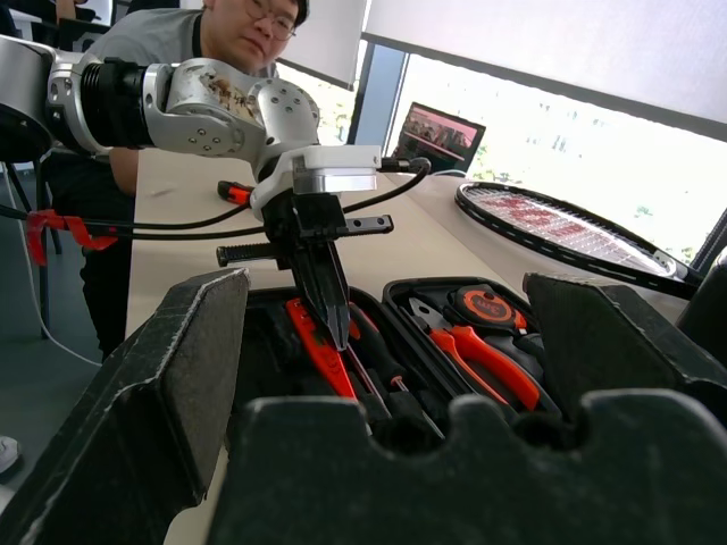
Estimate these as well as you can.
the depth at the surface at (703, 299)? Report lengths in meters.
0.424 meters
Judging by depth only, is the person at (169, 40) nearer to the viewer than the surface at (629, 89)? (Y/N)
N
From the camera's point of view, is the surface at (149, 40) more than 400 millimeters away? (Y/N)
Y
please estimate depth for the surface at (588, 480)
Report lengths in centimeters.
4.7 centimeters
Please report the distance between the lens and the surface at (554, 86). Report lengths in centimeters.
78.4 centimeters
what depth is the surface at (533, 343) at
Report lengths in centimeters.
33.1 centimeters
